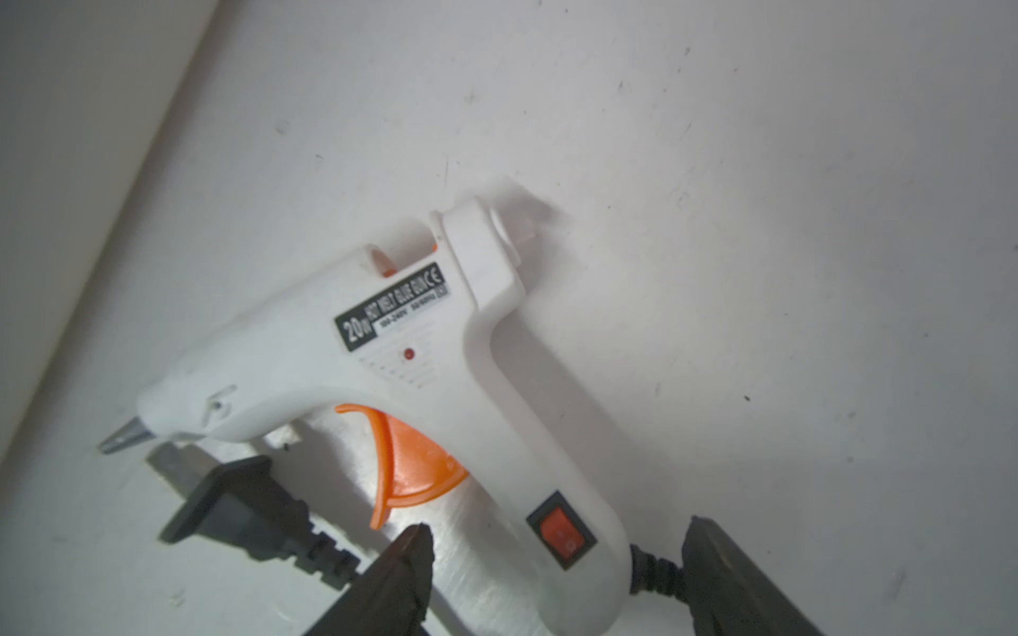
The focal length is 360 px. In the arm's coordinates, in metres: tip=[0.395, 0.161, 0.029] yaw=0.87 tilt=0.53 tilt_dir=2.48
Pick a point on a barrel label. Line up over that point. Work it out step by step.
Barrel label: pixel (391, 308)
Going straight down, the gripper lands at: (537, 531)
Gap right in the picture ≈ -0.037 m
Gap up in the picture ≈ 0.054 m
Picture right, in the arm's axes = (cos(yaw), sin(yaw)) = (cos(0.87), sin(0.87)) = (0.645, 0.764)
Picture up, in the arm's axes = (-sin(yaw), cos(yaw)) = (-0.764, 0.645)
Move = gap right × picture right + gap up × picture up = -0.037 × (0.645, 0.764) + 0.054 × (-0.764, 0.645) = (-0.065, 0.007) m
Goal = tip + move = (0.395, 0.161) + (-0.065, 0.007) = (0.330, 0.168) m
Distance to move = √((-0.065)² + 0.007²) = 0.065 m
Lined up to begin with (within 0.02 m)? 0.065 ≥ 0.02, so no
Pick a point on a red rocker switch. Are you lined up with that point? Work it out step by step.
Red rocker switch: pixel (563, 531)
Going straight down, the gripper lands at: (537, 531)
Gap right in the picture ≈ 0.006 m
Gap up in the picture ≈ 0.002 m
Picture right, in the arm's axes = (cos(yaw), sin(yaw)) = (cos(0.87), sin(0.87)) = (0.645, 0.764)
Picture up, in the arm's axes = (-sin(yaw), cos(yaw)) = (-0.764, 0.645)
Move = gap right × picture right + gap up × picture up = 0.006 × (0.645, 0.764) + 0.002 × (-0.764, 0.645) = (0.002, 0.006) m
Goal = tip + move = (0.395, 0.161) + (0.002, 0.006) = (0.397, 0.167) m
Distance to move = √(0.002² + 0.006²) = 0.006 m
Lined up (within 0.02 m)? 0.006 < 0.02, so yes
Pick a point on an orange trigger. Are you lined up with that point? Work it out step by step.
Orange trigger: pixel (412, 462)
Going straight down, the gripper lands at: (537, 531)
Gap right in the picture ≈ -0.039 m
Gap up in the picture ≈ 0.012 m
Picture right, in the arm's axes = (cos(yaw), sin(yaw)) = (cos(0.87), sin(0.87)) = (0.645, 0.764)
Picture up, in the arm's axes = (-sin(yaw), cos(yaw)) = (-0.764, 0.645)
Move = gap right × picture right + gap up × picture up = -0.039 × (0.645, 0.764) + 0.012 × (-0.764, 0.645) = (-0.034, -0.022) m
Goal = tip + move = (0.395, 0.161) + (-0.034, -0.022) = (0.361, 0.139) m
Distance to move = √((-0.034)² + (-0.022)²) = 0.040 m
Lined up (within 0.02 m)? 0.040 ≥ 0.02, so no
